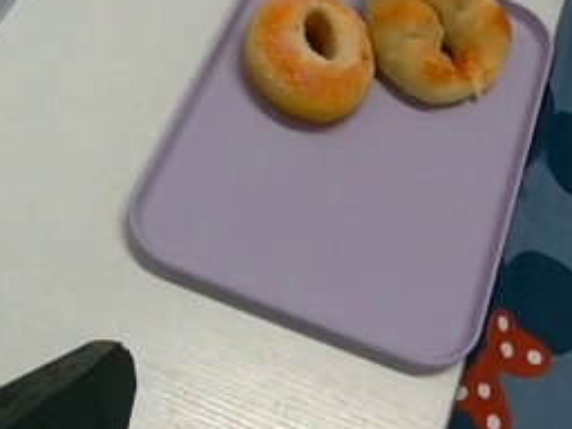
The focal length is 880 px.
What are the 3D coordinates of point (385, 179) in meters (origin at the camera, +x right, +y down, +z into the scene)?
(0.065, -0.022, 0.569)

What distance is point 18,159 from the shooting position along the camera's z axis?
0.533 metres

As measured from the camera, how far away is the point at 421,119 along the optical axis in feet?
1.961

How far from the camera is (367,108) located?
59.4 centimetres

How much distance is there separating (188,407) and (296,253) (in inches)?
4.45

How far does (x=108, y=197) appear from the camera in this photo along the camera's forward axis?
53.1 cm

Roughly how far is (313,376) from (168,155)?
0.529 feet

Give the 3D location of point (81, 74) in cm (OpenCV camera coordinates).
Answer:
(-12.5, -8.6, 56.8)

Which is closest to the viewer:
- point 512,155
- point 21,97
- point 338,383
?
point 338,383

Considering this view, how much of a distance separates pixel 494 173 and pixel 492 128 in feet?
0.121

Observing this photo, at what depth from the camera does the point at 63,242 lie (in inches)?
20.20

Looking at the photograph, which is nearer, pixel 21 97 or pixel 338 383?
pixel 338 383

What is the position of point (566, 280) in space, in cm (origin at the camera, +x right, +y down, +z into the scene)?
(18.4, 4.3, 55.9)

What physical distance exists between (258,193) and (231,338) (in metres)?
0.095

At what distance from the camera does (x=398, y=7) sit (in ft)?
1.936

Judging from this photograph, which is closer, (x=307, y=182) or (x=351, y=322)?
(x=351, y=322)

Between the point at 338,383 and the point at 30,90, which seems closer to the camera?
the point at 338,383

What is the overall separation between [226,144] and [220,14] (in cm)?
10.4

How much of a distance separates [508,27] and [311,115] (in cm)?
17.1

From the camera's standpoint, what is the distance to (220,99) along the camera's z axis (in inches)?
22.62

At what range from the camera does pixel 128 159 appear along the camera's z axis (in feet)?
1.791

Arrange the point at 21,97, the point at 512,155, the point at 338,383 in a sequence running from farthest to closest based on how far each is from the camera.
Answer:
the point at 512,155, the point at 21,97, the point at 338,383

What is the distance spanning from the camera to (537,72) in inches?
25.07
